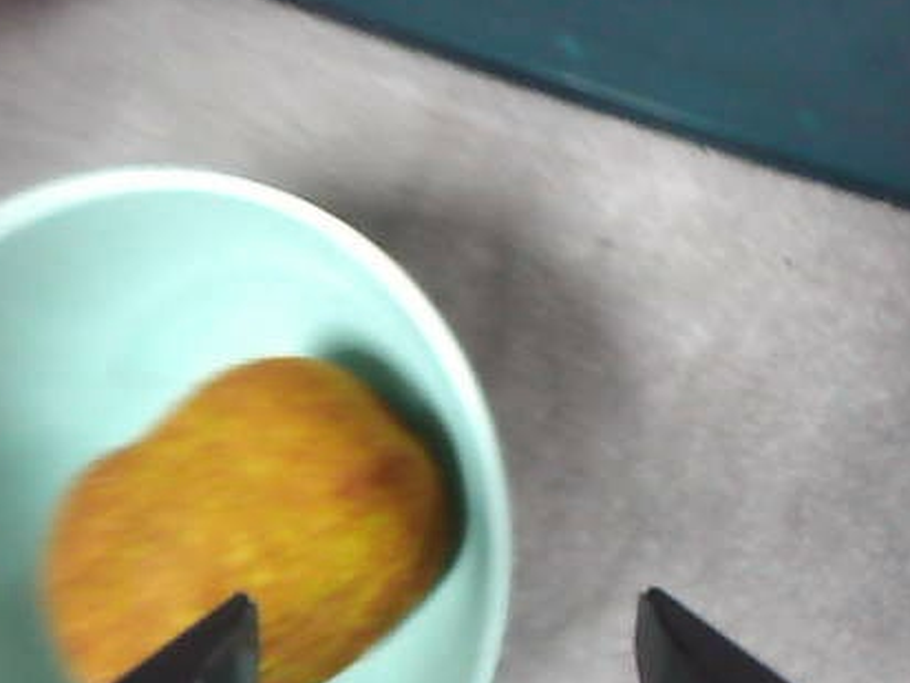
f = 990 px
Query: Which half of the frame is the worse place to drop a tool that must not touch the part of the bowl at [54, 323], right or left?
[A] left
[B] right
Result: [A]
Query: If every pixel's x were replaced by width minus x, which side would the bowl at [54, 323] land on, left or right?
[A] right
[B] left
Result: [A]
